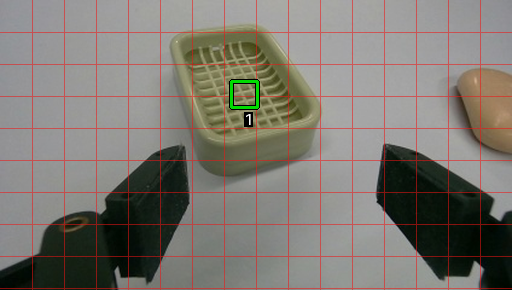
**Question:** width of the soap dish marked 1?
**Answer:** 8.7 cm.

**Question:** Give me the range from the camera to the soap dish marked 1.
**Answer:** 20.1 cm.

